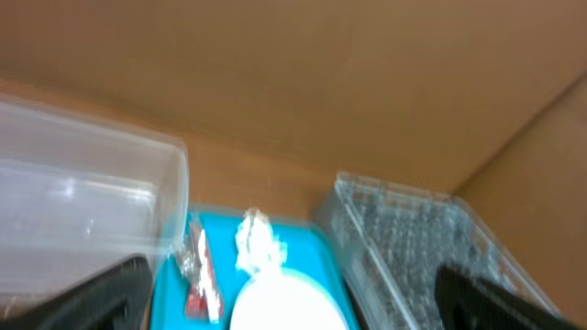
- Would you say the spot at (x=33, y=156) lies more than 24 centimeters from where the camera is?
- yes
- Could you tell me how far apart the spot at (x=418, y=91) and the spot at (x=376, y=285) really are, in centimeters?
- 48.3 centimeters
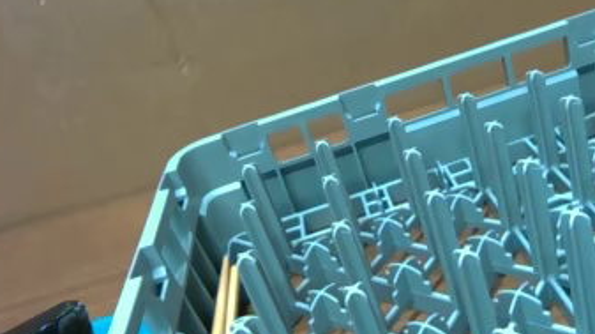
- Would you say the spot at (x=392, y=269) lies more than 58 centimeters from where the camera is?
- no
- Could you tell me how far apart the spot at (x=401, y=7) and the spot at (x=159, y=152) really are, in centimeters?
- 30.5 centimeters
